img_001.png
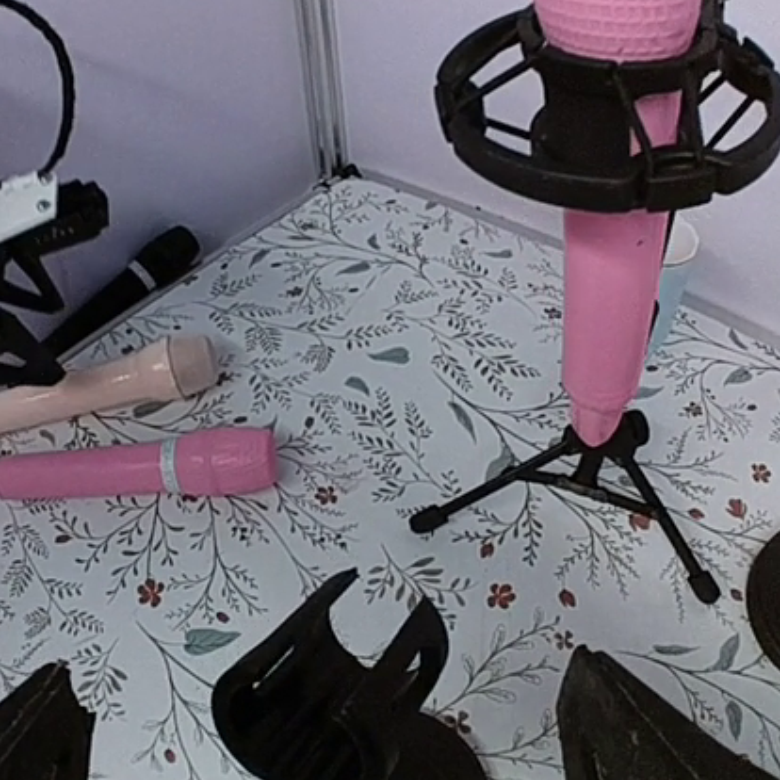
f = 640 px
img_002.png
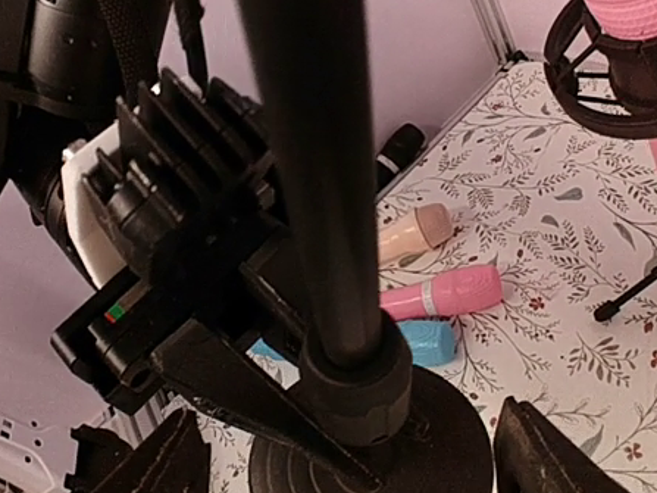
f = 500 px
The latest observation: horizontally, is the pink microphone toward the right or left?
right
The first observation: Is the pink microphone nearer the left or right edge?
left
